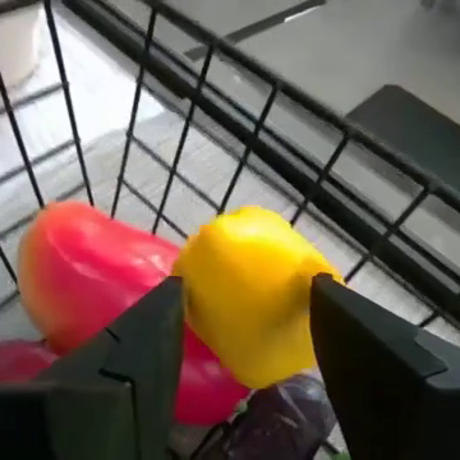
Question: How far is the yellow pepper from me, looking through this camera?
Answer: About 11 cm from the camera.

Question: How far is the red fruit from me, looking through this camera?
Answer: About 15 cm from the camera.

Question: In which direction and by how much should the end effector translate sideways to align with the red fruit?
Answer: Roughly 6 cm to the left.

